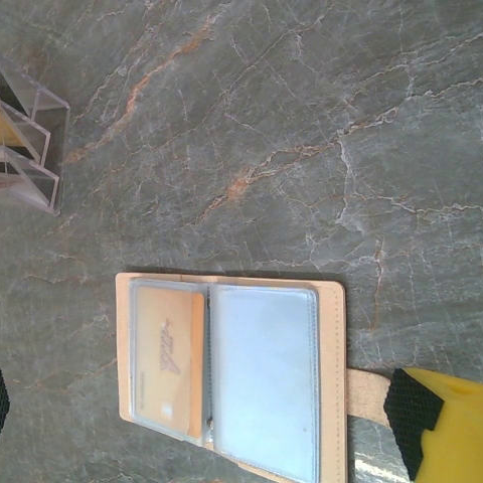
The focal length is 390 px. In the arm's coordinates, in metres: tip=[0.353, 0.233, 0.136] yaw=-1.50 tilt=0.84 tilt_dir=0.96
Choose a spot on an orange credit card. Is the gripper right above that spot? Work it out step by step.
Orange credit card: at (168, 317)
Going straight down, the gripper lands at: (359, 320)
Offset right in the picture ~ -0.110 m
Offset up in the picture ~ -0.008 m
Picture right, in the arm's axes = (cos(yaw), sin(yaw)) = (cos(-1.50), sin(-1.50)) = (0.071, -0.997)
Picture up, in the arm's axes = (-sin(yaw), cos(yaw)) = (0.997, 0.071)
Move = offset right * picture right + offset up * picture up = -0.110 * (0.071, -0.997) + (-0.008) * (0.997, 0.071) = (-0.016, 0.109) m
Goal = tip + move = (0.353, 0.233) + (-0.016, 0.109) = (0.337, 0.342) m
Distance to move = sqrt((-0.016)**2 + 0.109**2) = 0.110 m
Lined up (within 0.02 m)? 0.110 >= 0.02, so no
